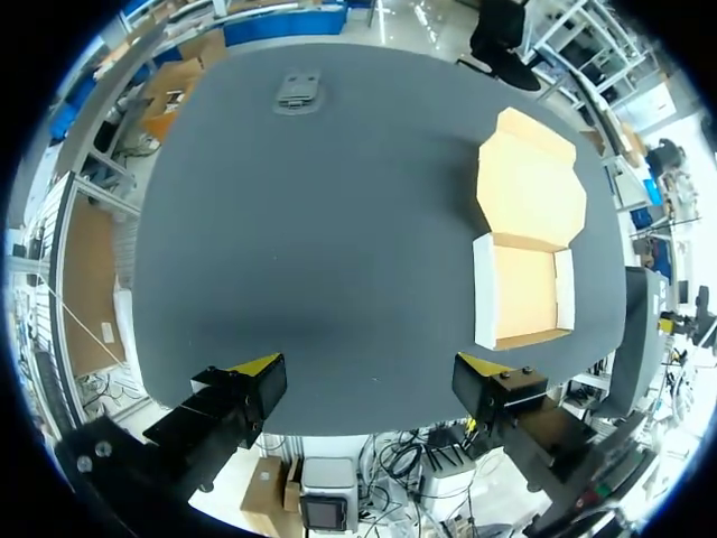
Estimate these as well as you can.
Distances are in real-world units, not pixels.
1. What is the distance between the spot at pixel 473,392 and the spot at pixel 336,438, measured point to point? Roughly is fine. Don't use digits.
One hundred seven centimetres
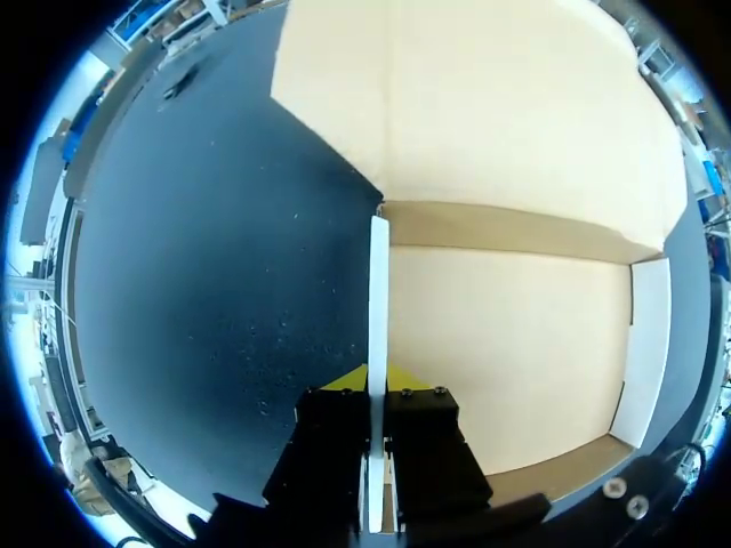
2. What is the distance between the spot at pixel 246,353 and the spot at pixel 425,367, measured point to point? Roughly is fine. Don't use digits.
Ten centimetres
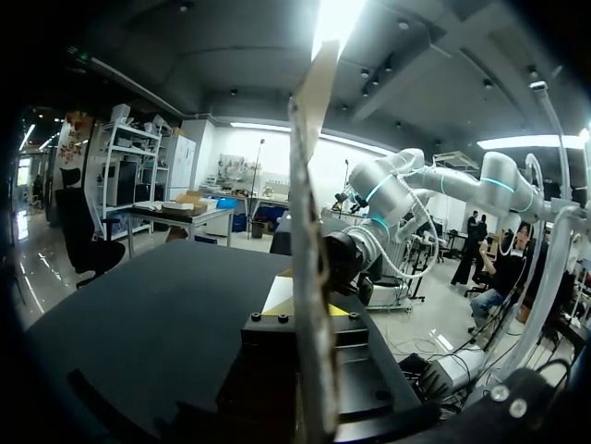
3. What is the distance between the spot at pixel 410,136 and the spot at pixel 209,178, measured point to point? Roughly is fine. Don't use digits.
Five hundred thirty-three centimetres
